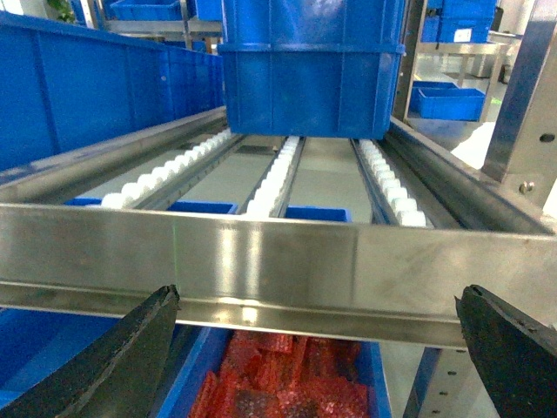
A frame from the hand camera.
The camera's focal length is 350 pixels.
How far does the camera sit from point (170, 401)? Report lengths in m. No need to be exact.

Roughly 0.54 m from the viewpoint.

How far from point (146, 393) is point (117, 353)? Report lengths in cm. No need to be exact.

Looks like 2 cm.

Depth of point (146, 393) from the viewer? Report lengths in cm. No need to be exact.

I'd estimate 8 cm.

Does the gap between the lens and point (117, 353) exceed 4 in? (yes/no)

no

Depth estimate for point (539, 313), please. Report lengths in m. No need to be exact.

Around 0.23 m.

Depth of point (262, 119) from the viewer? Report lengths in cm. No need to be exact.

Roughly 69 cm.

